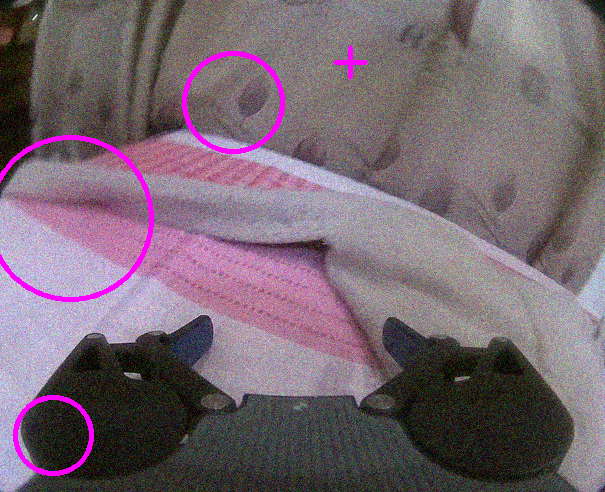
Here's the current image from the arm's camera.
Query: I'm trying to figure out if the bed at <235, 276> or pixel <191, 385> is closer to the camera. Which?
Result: Pixel <191, 385>.
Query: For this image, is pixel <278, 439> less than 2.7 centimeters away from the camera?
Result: No.
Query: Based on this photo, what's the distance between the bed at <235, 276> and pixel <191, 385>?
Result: About 13.4 centimeters.
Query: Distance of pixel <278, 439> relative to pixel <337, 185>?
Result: About 43.5 centimeters.
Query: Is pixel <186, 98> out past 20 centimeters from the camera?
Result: Yes.
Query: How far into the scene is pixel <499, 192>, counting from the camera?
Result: About 43.5 centimeters.
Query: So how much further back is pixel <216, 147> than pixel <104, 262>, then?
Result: About 28.5 centimeters.
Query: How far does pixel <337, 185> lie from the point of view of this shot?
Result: About 45.1 centimeters.
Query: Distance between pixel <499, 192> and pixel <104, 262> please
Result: About 60.5 centimeters.
